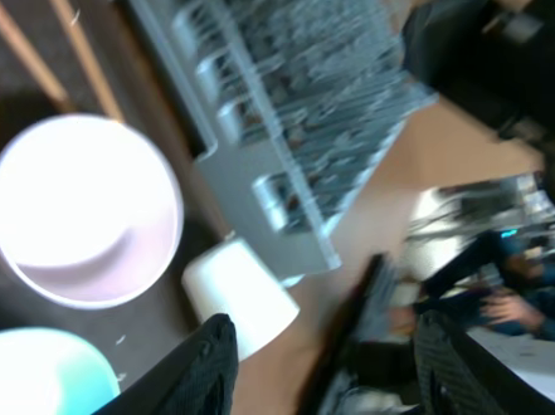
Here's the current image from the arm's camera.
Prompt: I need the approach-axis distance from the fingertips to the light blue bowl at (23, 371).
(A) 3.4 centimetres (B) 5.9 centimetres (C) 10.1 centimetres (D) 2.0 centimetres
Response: C

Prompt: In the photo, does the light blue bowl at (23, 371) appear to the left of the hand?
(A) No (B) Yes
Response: B

